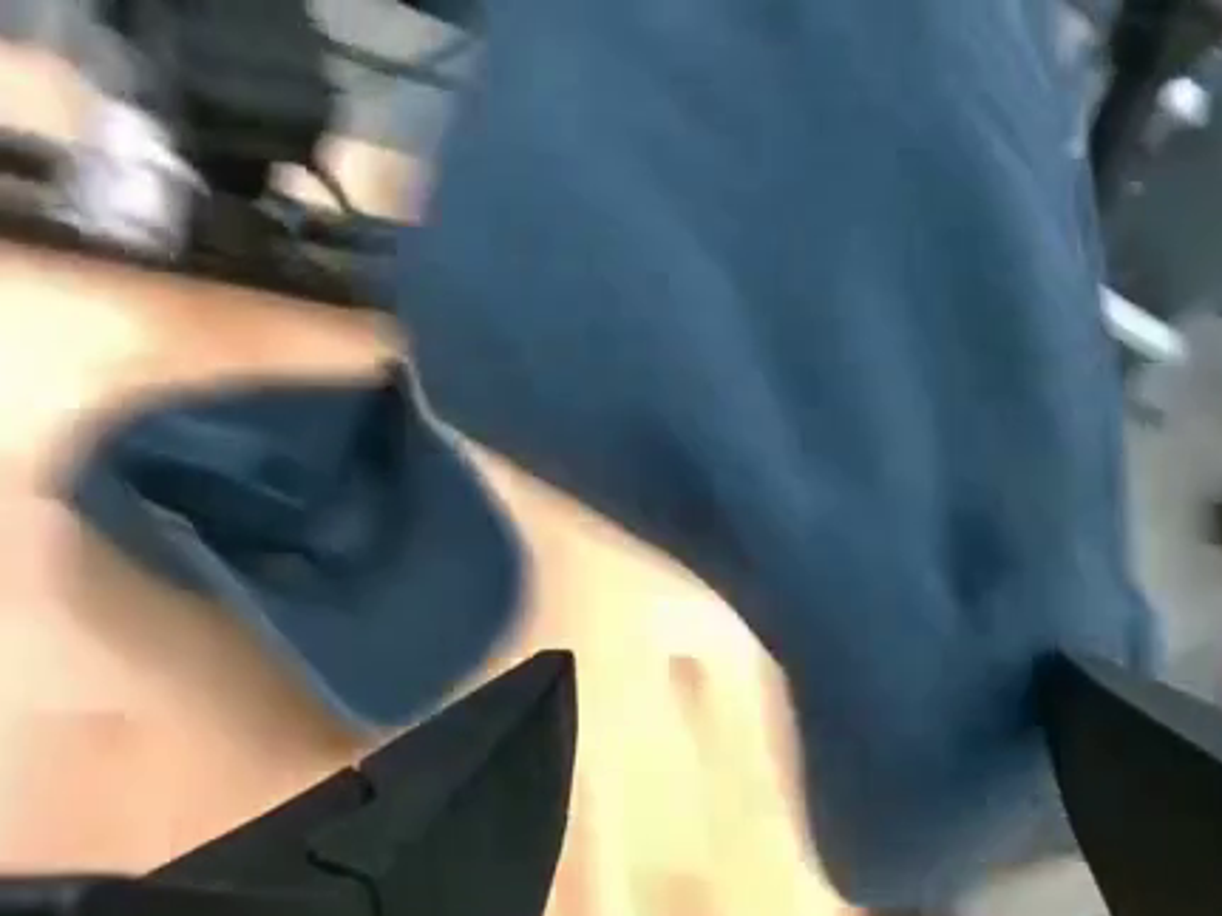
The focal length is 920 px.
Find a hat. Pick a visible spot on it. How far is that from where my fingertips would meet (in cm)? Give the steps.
Where the fingertips would meet: at (806, 680), depth ≈ 11.0 cm
Hat: at (290, 494), depth ≈ 47.1 cm
Ahead = object depth − fingertip depth = 47.1 − 11.0 = 36.1 cm
Right of the fingertips ≈ -23.2 cm
Down from the fingertips ≈ -3.2 cm
Straight-line distance = √(ahead² + right² + down²) = √(36.1² + (-23.2)² + (-3.2)²) = 43.0 cm
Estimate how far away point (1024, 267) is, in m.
0.108
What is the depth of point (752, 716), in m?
0.581
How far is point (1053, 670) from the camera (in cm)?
10.5
